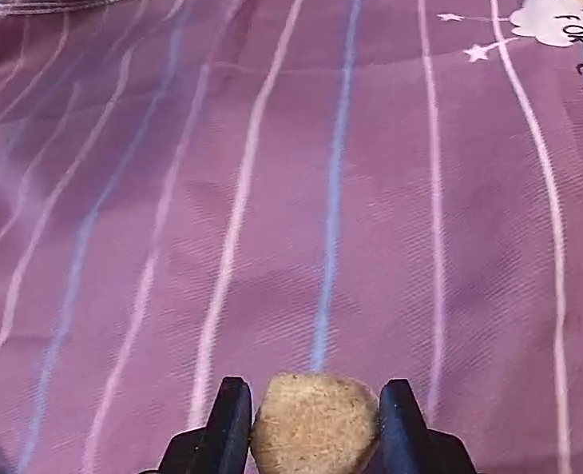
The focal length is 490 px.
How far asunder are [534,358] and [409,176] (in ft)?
0.306

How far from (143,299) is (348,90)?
0.144 metres

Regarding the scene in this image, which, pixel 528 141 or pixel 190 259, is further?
pixel 190 259

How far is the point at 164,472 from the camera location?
8.1cm

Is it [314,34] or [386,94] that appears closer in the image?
[386,94]

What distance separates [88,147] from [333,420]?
24.6 cm

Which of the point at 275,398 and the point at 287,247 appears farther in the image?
the point at 287,247

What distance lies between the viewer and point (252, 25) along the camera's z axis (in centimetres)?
30.2

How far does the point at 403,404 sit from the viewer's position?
0.102 metres

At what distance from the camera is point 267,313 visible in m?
0.186

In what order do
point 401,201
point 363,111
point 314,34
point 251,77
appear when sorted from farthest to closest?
point 314,34, point 251,77, point 363,111, point 401,201

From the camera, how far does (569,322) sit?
0.143 metres

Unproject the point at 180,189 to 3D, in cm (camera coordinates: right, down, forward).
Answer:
(-5.3, -2.3, 23.2)

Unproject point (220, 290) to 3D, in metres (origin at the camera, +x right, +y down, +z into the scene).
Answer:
(-0.029, 0.021, 0.197)

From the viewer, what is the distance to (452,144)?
0.670 ft

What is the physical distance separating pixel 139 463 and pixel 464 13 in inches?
11.45

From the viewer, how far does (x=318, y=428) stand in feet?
0.359

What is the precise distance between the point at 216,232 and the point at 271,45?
14.0 cm

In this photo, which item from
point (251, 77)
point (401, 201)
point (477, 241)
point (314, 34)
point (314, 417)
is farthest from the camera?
point (314, 34)

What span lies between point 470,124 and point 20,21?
0.427 m

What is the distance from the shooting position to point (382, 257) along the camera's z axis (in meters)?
0.185

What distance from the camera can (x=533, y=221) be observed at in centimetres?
16.4

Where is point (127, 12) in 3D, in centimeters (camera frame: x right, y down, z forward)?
(-15.0, -20.6, 39.9)
